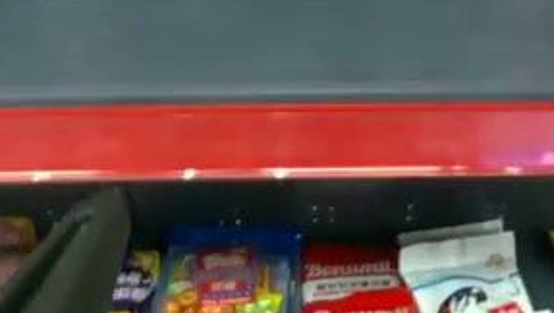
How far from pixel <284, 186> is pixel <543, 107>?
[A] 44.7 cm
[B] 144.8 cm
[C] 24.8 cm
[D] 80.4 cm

A

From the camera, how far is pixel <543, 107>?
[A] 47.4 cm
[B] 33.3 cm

B

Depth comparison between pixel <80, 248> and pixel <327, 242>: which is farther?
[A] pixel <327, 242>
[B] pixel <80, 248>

A

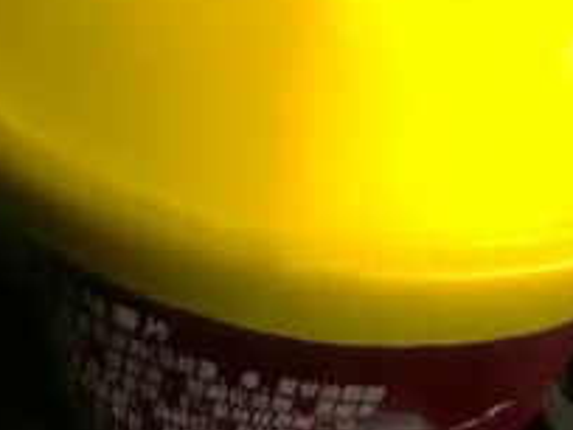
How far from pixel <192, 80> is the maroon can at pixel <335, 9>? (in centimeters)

1.0 cm

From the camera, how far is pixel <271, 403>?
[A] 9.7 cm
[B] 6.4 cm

B

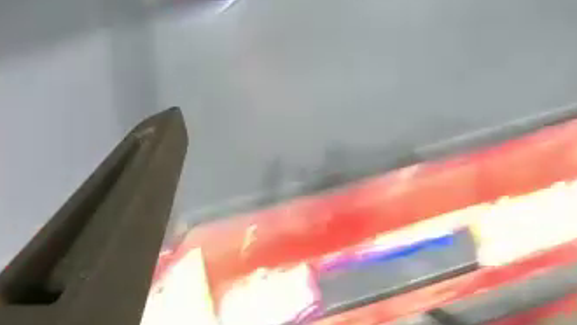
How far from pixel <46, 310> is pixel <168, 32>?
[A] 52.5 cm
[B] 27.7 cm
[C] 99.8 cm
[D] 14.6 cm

B

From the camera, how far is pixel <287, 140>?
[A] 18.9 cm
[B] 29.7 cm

B

